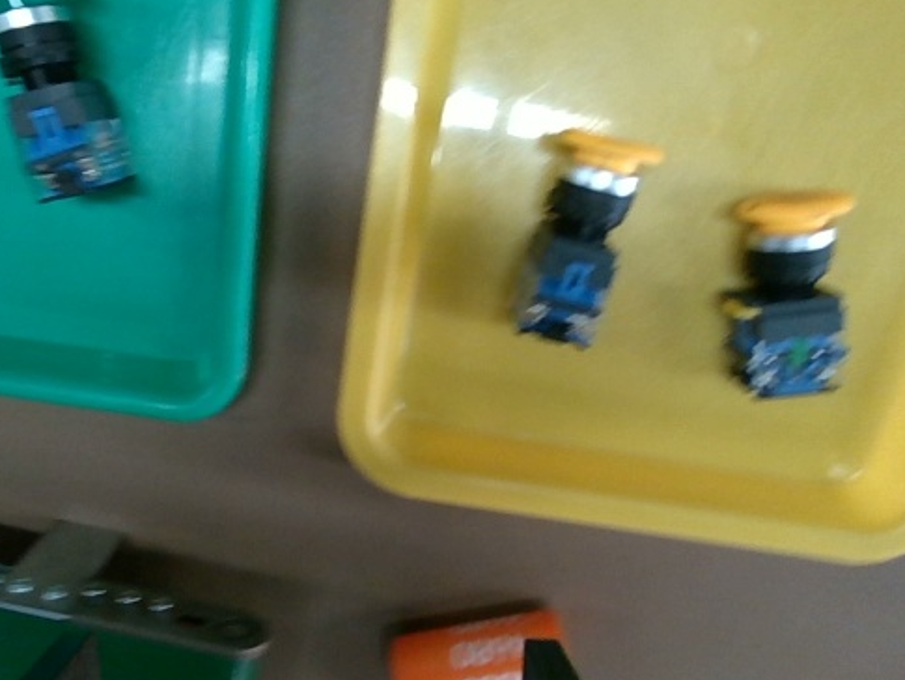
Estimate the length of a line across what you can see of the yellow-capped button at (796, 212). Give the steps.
Real size ≈ 4.3 cm
Edges: (736, 212), (849, 212)
Apparent size = 849 − 736 = 113 px
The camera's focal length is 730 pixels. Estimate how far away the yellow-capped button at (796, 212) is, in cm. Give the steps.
Distance = focal length × real size / apparent size = 730 × 4.3 / 113 = 27.8 cm
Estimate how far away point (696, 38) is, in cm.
27.6
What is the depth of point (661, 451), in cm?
33.0
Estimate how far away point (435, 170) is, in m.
0.297
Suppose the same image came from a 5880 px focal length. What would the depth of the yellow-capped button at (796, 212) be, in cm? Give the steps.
Distance = focal length × real size / apparent size = 5880 × 4.3 / 113 = 223.8 cm
